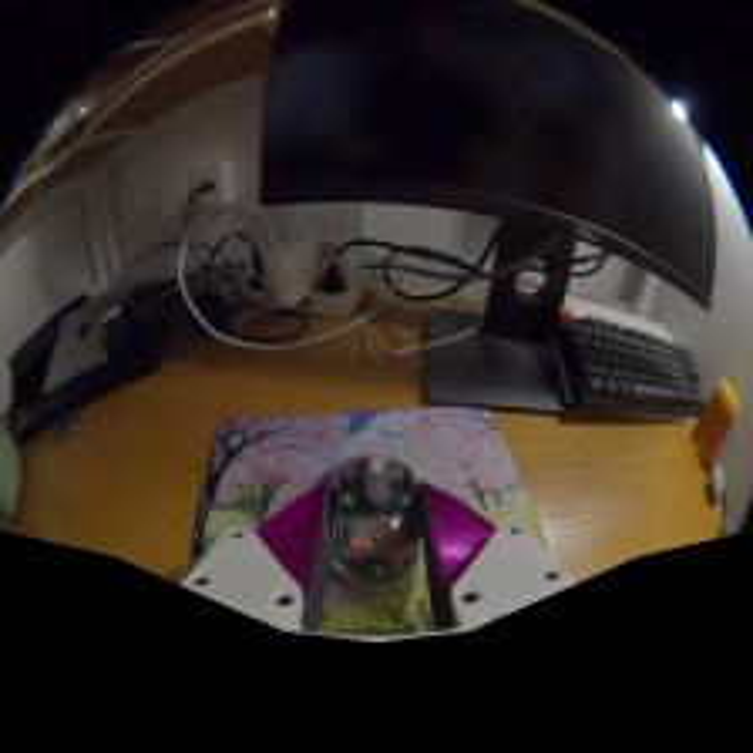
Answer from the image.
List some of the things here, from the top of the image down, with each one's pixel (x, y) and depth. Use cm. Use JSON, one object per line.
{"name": "white wall outlet", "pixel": [226, 179], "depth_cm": 38.2}
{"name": "white wall outlet", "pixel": [173, 193], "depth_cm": 37.9}
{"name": "white power adapter", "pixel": [290, 270], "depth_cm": 34.7}
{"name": "black cable", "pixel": [300, 317], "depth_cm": 41.1}
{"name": "cherry blossom mouse pad", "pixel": [257, 465], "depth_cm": 22.2}

